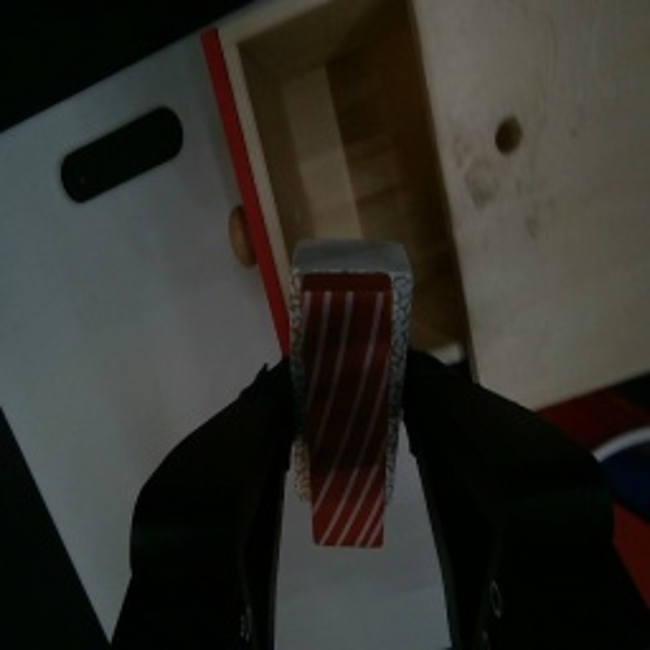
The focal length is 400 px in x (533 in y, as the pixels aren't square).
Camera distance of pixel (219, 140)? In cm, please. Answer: 23.7cm
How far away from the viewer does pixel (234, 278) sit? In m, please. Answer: 0.251m
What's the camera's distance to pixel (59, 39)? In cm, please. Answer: 22.4cm
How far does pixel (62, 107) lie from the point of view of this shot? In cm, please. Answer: 23.2cm
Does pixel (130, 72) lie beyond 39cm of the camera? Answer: no
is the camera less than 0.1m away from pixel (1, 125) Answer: no
